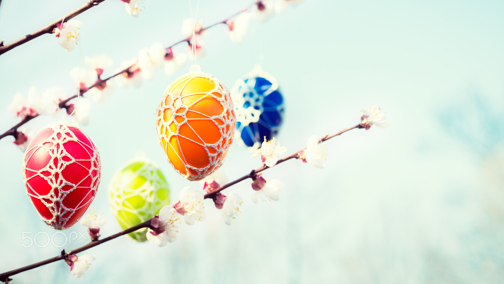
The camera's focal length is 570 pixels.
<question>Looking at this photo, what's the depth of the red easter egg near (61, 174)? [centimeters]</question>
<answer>30.6</answer>
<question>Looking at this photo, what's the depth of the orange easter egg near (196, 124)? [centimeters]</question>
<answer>30.8</answer>
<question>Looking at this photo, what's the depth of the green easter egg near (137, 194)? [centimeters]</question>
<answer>39.9</answer>
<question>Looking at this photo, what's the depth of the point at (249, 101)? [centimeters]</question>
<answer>44.2</answer>
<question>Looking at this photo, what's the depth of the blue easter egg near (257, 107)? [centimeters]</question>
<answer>44.0</answer>
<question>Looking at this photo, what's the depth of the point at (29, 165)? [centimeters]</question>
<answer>31.1</answer>
